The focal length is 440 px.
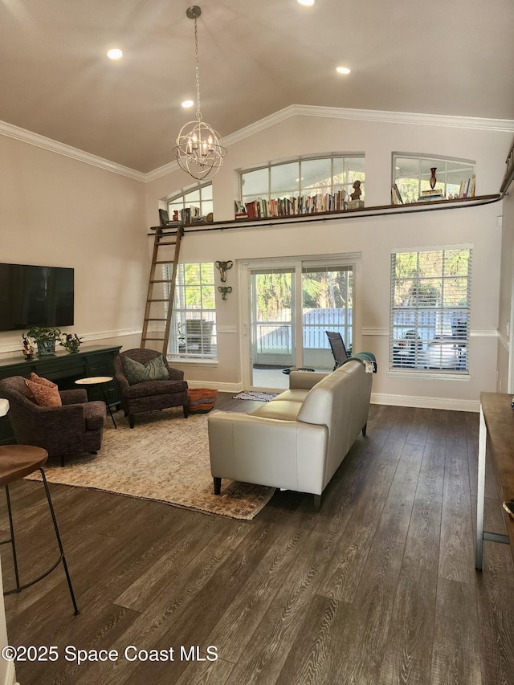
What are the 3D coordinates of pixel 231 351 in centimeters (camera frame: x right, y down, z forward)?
(-40, 14, 691)

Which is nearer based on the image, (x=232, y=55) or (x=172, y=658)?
(x=172, y=658)

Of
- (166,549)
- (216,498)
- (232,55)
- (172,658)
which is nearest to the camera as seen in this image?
(172,658)

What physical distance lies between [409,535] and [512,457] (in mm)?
1423

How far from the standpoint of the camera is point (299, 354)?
6.58 meters

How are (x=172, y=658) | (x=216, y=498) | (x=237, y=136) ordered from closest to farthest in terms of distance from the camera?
(x=172, y=658), (x=216, y=498), (x=237, y=136)

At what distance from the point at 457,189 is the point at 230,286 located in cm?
336

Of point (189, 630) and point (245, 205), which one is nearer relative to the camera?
point (189, 630)

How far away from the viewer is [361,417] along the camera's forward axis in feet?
13.8

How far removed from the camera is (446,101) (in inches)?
185

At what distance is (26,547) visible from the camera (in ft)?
8.81

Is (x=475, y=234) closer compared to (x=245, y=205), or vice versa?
(x=475, y=234)

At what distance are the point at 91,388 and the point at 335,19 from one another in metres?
4.33

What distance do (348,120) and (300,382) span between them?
3575 millimetres

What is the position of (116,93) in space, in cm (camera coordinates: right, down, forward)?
(-152, -269, 474)

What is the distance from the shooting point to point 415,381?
5.79 m

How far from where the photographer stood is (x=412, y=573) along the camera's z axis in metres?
2.37

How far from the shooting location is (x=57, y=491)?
3.50m

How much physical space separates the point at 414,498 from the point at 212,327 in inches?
176

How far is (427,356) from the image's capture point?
18.8 feet

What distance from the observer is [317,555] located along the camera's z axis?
2559 mm

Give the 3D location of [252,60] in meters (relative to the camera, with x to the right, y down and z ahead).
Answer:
(-0.05, -2.91, 4.53)

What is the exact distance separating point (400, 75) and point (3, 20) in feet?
11.4
